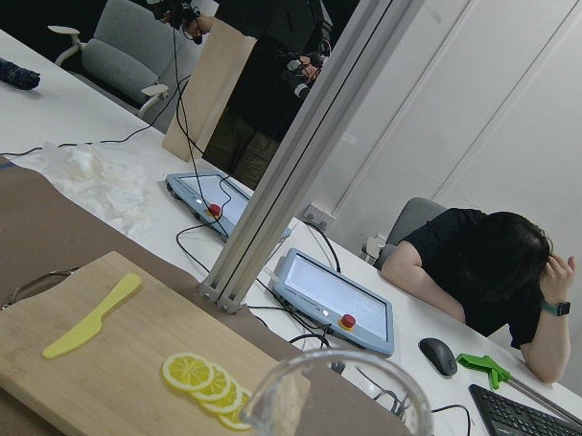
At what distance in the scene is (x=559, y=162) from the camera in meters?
2.249

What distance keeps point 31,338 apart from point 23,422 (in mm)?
84

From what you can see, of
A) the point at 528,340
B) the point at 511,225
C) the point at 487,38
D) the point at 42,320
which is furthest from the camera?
the point at 487,38

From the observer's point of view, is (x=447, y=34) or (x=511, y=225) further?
(x=447, y=34)

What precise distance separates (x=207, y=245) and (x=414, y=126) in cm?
170.7

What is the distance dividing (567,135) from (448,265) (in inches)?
54.80

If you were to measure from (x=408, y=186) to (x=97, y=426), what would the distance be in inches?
89.00

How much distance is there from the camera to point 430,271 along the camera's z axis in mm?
1327

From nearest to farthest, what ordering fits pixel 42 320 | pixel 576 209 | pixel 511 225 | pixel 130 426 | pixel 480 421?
pixel 130 426
pixel 42 320
pixel 480 421
pixel 511 225
pixel 576 209

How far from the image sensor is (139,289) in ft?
1.941

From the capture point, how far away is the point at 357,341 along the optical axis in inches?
36.26

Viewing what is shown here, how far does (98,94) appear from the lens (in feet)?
4.607

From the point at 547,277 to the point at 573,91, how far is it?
1422mm

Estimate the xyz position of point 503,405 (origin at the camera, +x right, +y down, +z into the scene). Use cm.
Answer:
(49.2, 43.5, 101.4)

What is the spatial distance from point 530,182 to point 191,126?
6.116 feet

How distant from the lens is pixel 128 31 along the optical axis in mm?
2332

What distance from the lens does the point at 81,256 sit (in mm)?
617

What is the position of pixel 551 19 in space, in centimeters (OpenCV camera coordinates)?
(122.8, -93.6, 206.5)

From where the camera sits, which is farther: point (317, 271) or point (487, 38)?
point (487, 38)

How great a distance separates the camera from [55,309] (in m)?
0.499

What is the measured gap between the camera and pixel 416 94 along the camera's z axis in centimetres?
231.5

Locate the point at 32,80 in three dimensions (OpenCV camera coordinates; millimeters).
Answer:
(-675, -360, 1164)
